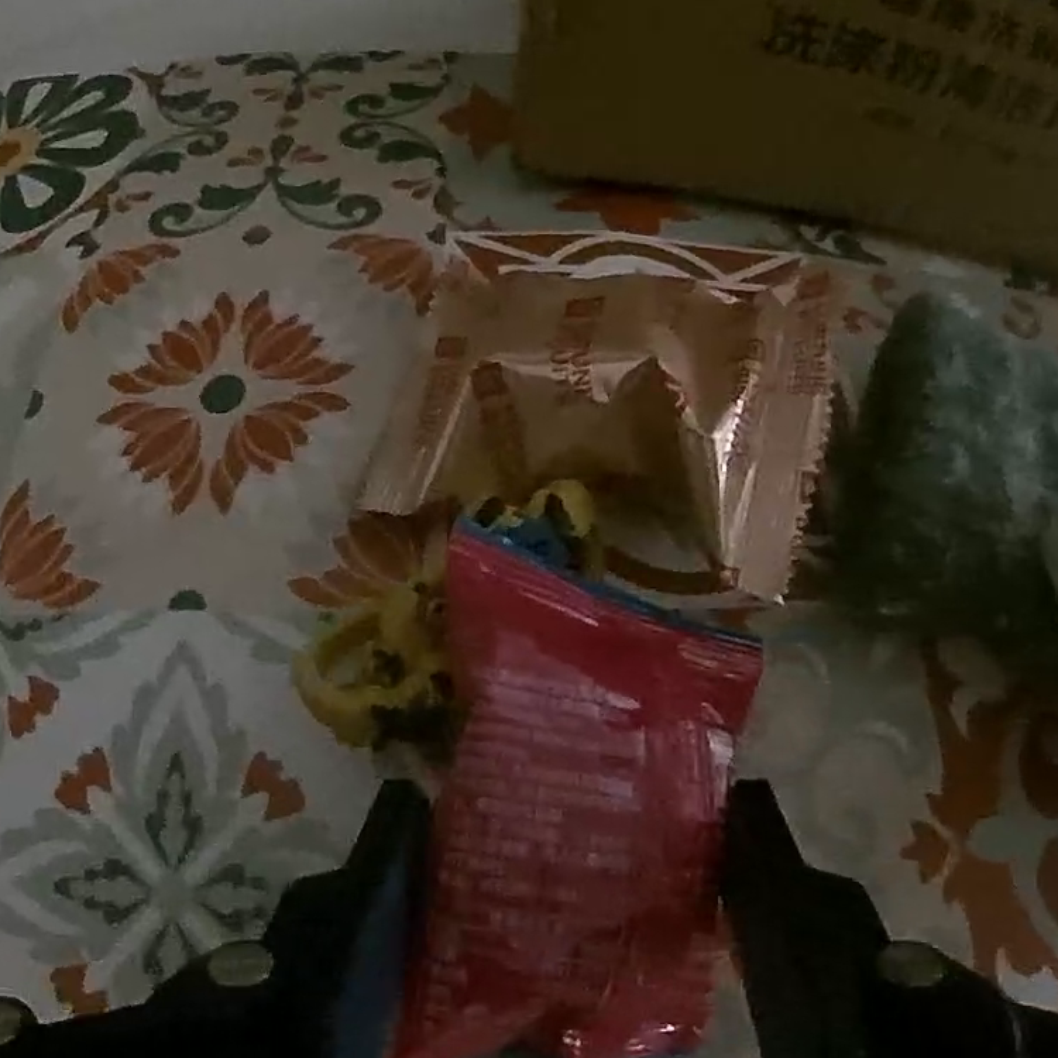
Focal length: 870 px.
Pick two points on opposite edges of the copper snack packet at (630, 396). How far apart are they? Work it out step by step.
True span: about 7.4 cm
Endpoints: (429, 350), (825, 442)
Span in the image = sqrt((825 - 429)^2 + (442 - 350)^2) = 407 px
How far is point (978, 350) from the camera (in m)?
0.15
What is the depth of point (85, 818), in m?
0.13
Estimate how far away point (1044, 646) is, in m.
0.15
